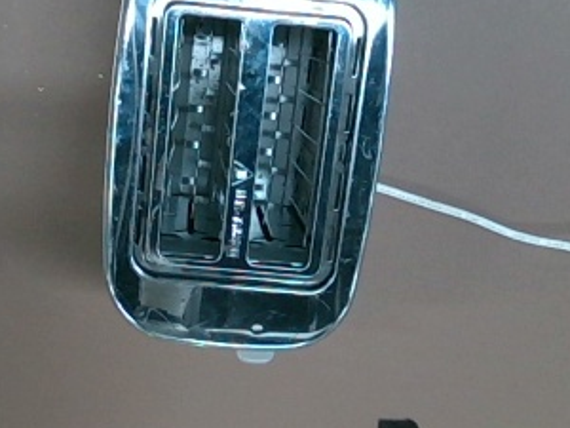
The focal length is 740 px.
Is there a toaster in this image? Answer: Yep.
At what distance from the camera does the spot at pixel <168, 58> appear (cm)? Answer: 39.2
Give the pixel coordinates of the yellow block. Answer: No yellow block in this image.
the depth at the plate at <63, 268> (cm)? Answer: Not in this picture.
